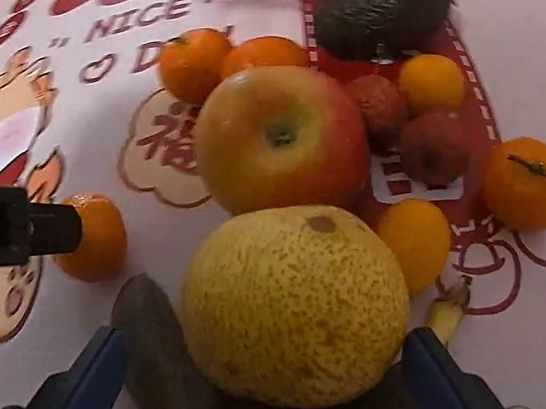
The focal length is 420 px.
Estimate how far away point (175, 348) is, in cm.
14.2
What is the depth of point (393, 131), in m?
0.171
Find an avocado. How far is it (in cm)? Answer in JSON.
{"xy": [385, 11], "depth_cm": 18.1}
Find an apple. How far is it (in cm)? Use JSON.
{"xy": [280, 136], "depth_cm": 14.3}
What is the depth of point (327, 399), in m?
0.099
